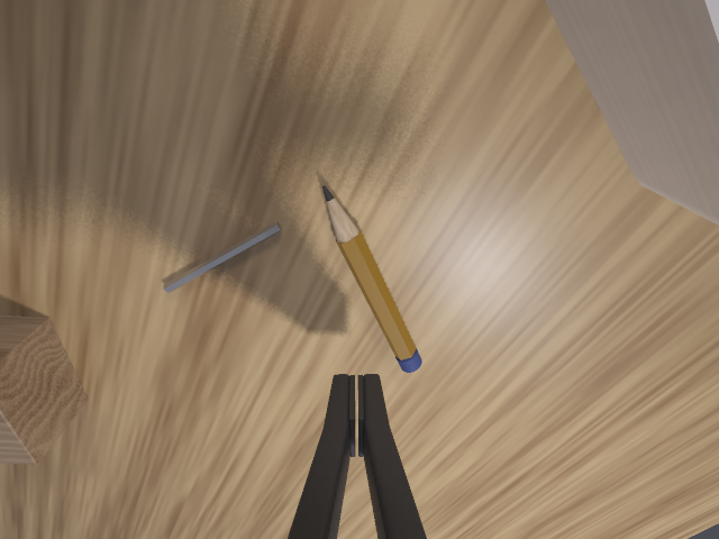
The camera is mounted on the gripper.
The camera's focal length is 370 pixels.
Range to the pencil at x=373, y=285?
5.2 in
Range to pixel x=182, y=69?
4.1 in
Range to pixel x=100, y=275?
5.6 in
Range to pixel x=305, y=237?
5.2 in
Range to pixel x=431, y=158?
4.6 in
